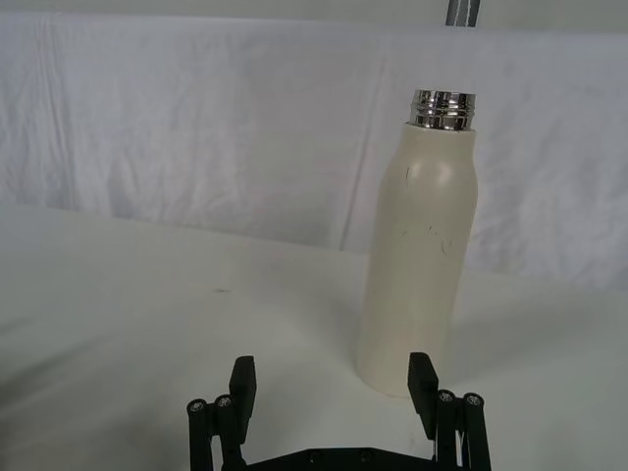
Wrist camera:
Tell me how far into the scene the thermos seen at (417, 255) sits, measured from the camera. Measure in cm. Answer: About 26 centimetres
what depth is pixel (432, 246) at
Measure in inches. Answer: About 10 inches
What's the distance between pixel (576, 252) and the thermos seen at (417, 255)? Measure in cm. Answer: About 44 centimetres
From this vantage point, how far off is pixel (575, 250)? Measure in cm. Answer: About 57 centimetres
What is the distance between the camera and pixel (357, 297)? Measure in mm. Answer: About 466 millimetres
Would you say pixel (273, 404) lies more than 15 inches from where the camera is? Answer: No
